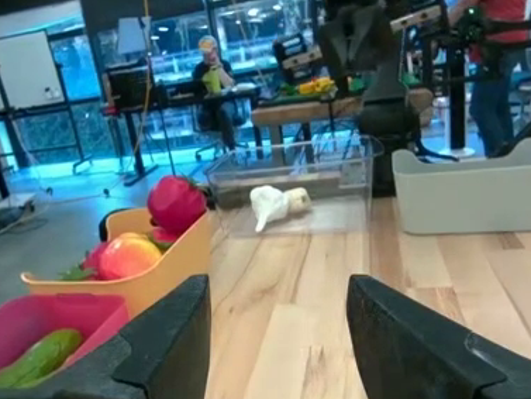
Prompt: Measured only along the gripper's pointing direction, how far away from the fingertips is the cucumber at column 40, row 361? Report lengths in millimetres.
Response: 210

Prompt: does the gripper need to shift left to line up with the cucumber at column 40, row 361
Response: yep

